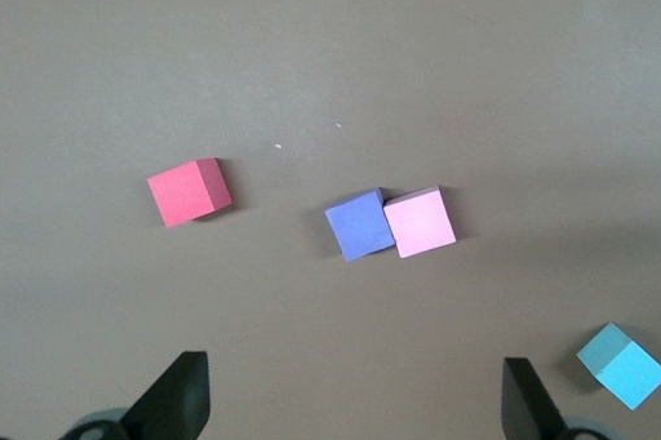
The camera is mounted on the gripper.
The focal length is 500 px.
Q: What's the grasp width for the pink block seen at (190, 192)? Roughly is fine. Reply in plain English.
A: Looks like 8 centimeters.
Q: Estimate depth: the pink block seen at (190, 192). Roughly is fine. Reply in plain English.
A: The depth is 55 centimeters.
